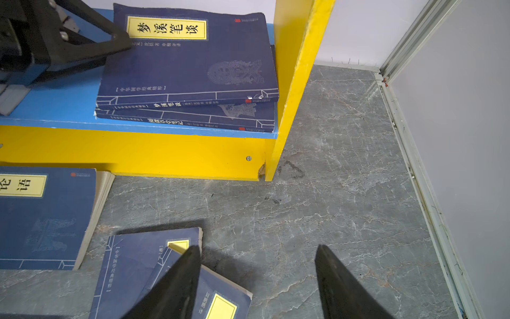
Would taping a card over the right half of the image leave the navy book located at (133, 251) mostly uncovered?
yes

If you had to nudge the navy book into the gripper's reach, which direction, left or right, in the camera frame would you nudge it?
right

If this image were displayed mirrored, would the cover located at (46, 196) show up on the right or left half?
right

